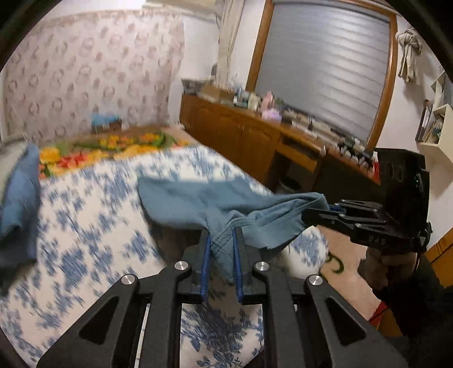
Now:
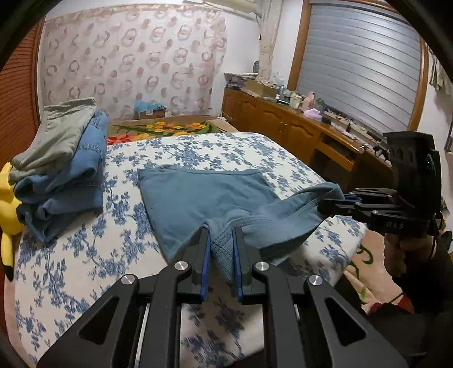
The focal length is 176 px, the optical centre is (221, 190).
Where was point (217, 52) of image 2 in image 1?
[174, 57]
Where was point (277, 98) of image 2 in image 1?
[234, 101]
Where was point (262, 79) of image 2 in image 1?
[220, 82]
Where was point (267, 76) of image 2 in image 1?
[224, 79]
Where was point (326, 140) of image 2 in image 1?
[286, 141]
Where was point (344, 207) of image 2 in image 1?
moved
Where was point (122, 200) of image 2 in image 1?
[52, 248]
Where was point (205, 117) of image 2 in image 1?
[161, 126]
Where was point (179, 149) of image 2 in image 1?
[110, 179]
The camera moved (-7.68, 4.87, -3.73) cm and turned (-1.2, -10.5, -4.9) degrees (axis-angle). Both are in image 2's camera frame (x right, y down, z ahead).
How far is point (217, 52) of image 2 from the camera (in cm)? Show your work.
Match in image 1: (174, 57)
Lens distortion: too large to triangulate
Depth ≈ 167.5 cm
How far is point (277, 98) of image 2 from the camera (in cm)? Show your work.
Match in image 1: (234, 101)
Lens distortion: too large to triangulate
Depth ≈ 171.0 cm
